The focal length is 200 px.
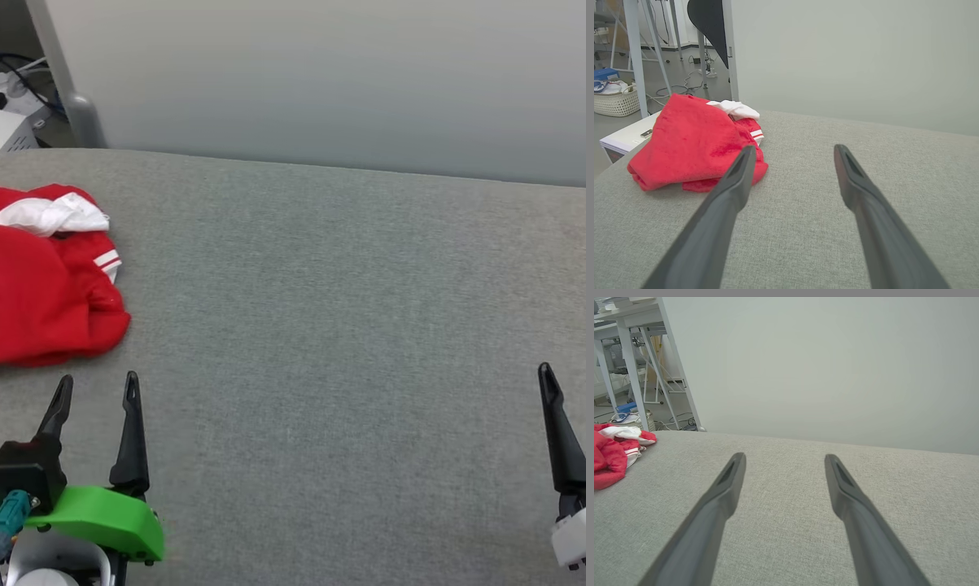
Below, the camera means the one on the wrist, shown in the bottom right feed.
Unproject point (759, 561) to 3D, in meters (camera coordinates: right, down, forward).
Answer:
(-0.030, 0.132, 0.214)

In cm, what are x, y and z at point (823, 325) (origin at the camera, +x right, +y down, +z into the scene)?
(9.7, -30.8, 52.0)

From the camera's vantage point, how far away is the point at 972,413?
1.673ft

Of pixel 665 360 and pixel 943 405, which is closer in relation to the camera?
pixel 943 405

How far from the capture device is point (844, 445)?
42.8 centimetres

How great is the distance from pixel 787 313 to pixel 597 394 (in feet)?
10.312

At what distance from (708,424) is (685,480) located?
55.2 cm

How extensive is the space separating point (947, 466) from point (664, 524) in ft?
1.509

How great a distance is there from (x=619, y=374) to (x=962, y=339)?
11.100ft

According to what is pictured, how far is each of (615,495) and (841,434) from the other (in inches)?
23.56

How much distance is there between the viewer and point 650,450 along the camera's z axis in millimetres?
456

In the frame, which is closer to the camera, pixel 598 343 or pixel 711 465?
pixel 711 465

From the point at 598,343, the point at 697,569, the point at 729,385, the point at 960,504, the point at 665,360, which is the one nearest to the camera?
the point at 697,569

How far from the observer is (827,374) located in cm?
58.0

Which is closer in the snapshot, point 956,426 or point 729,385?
point 956,426

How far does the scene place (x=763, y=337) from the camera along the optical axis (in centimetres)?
58.6

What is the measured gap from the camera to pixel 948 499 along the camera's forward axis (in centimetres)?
27.2

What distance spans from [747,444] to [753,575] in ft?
0.954

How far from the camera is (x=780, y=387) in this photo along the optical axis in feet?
2.126

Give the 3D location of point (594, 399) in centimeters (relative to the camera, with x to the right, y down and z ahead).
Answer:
(-251.3, -54.5, 238.2)

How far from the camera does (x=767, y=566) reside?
0.684ft

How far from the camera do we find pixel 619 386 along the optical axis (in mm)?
2490

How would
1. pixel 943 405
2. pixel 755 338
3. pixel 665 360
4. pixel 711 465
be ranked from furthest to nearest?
pixel 665 360 → pixel 755 338 → pixel 943 405 → pixel 711 465
